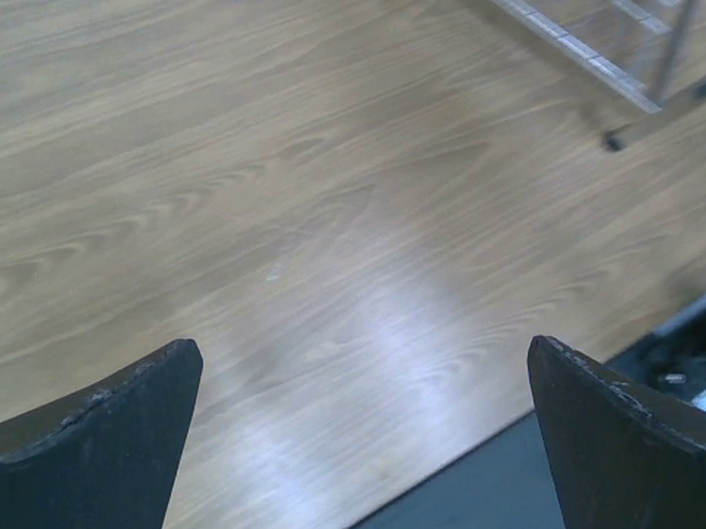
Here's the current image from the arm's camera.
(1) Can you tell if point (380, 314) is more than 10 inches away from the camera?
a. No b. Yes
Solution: b. Yes
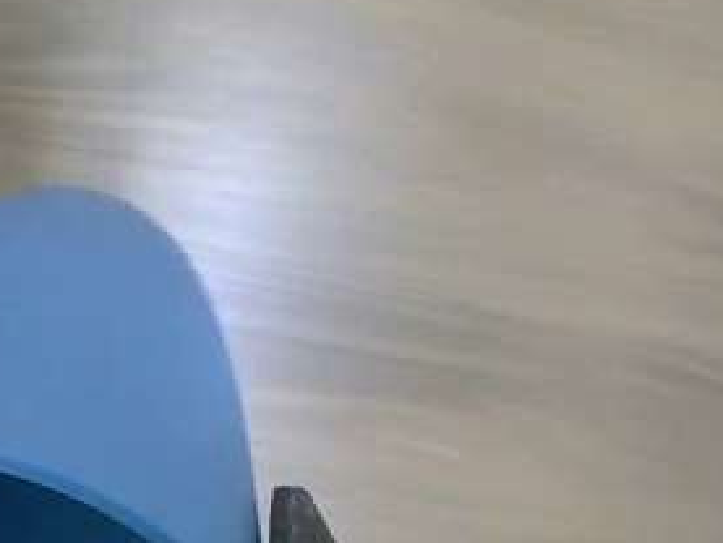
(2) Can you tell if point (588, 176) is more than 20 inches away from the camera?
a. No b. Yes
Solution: a. No
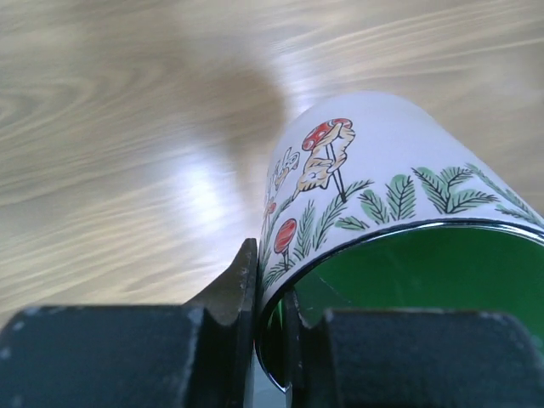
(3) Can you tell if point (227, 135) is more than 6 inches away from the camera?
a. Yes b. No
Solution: a. Yes
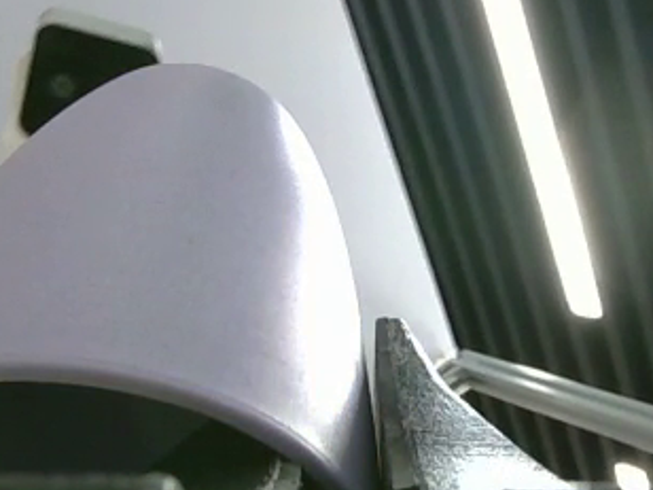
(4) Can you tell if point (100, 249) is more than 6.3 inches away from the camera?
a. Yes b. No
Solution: b. No
